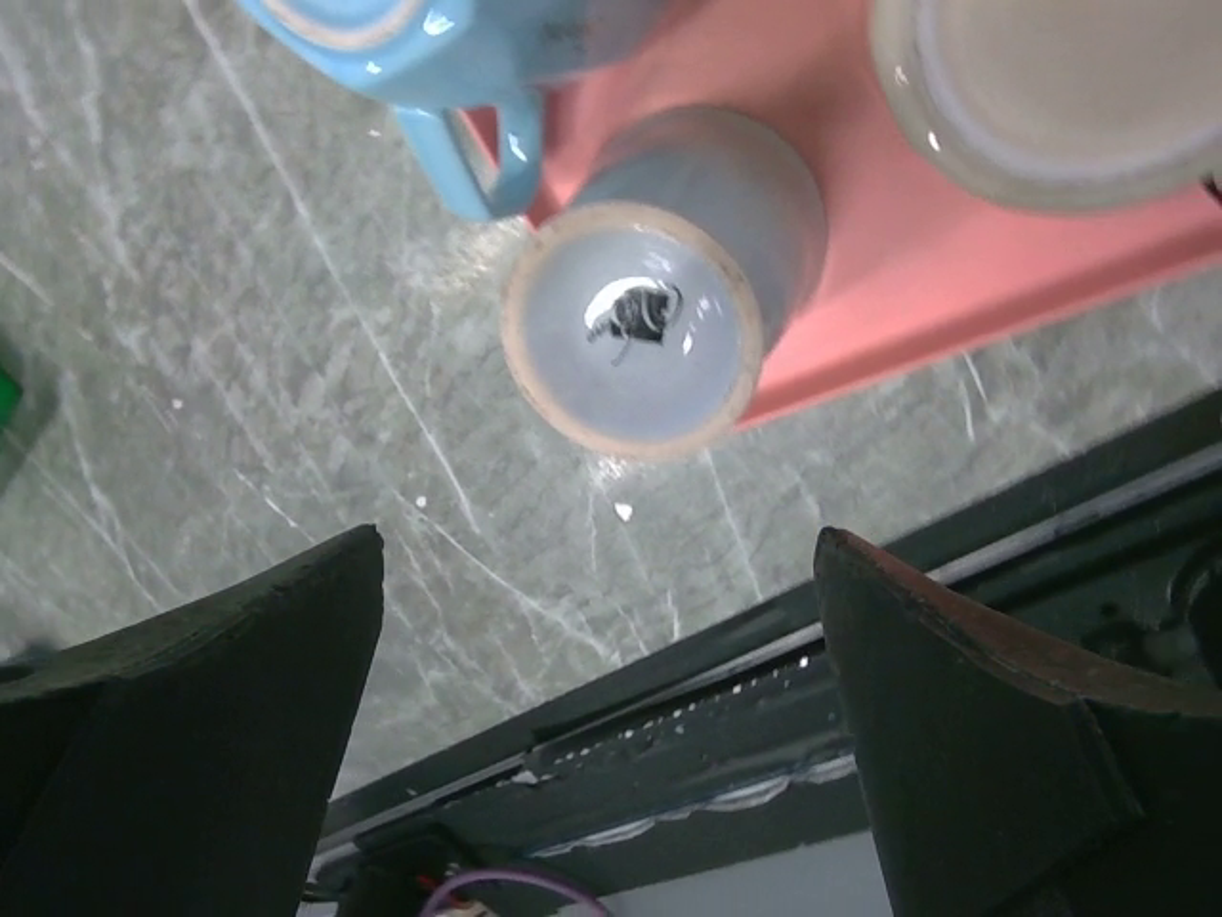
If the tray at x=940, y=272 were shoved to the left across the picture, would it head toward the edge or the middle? The middle
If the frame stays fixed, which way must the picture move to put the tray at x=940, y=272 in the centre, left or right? Left
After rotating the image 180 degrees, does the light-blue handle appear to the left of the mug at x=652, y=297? No
